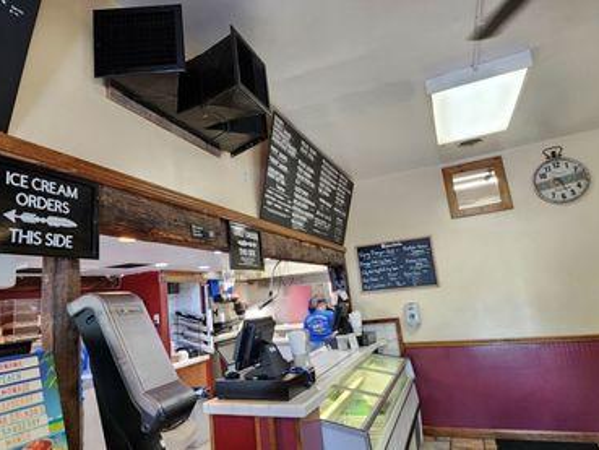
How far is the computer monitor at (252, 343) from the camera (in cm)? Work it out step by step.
Edges: (272, 317), (236, 369)
Actual span ≈ 41.2 cm
Span in pixels = √((272 − 236)² + (369 − 317)²) = 63 px
Focal length ≈ 400 px
Depth = focal length × actual span / span in pixels = 400 × 41.2 / 63 = 261.6 cm
